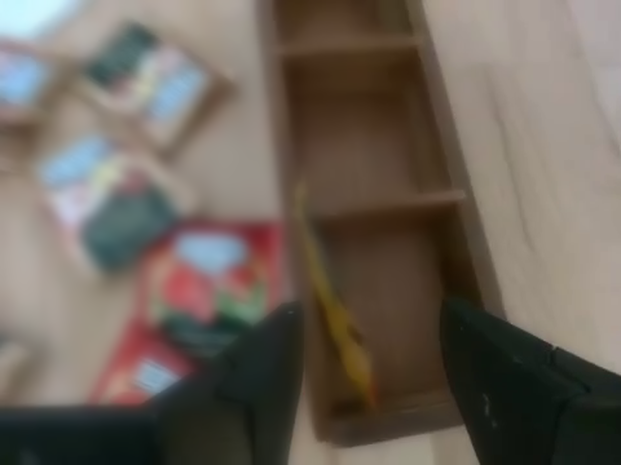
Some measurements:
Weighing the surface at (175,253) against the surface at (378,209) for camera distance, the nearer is the surface at (378,209).
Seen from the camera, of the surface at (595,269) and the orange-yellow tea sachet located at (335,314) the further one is the surface at (595,269).
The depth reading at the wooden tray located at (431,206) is 6.8 inches.
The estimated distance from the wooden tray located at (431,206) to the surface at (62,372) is 6.9 inches.
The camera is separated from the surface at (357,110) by 8.8 inches.
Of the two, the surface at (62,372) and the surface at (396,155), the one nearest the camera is the surface at (62,372).
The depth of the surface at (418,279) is 7.9 inches.
